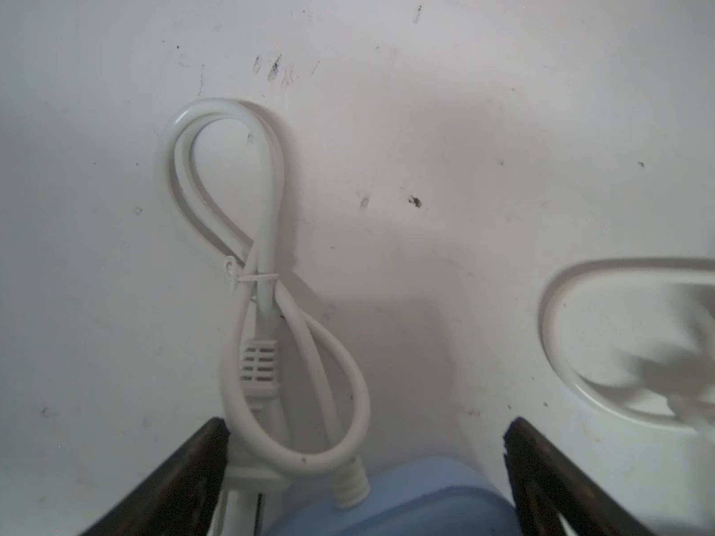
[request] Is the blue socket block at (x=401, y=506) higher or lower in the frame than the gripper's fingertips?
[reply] lower
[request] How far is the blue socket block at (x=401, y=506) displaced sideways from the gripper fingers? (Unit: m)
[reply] right by 0.012
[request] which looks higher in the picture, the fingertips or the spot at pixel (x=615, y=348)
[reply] the spot at pixel (x=615, y=348)
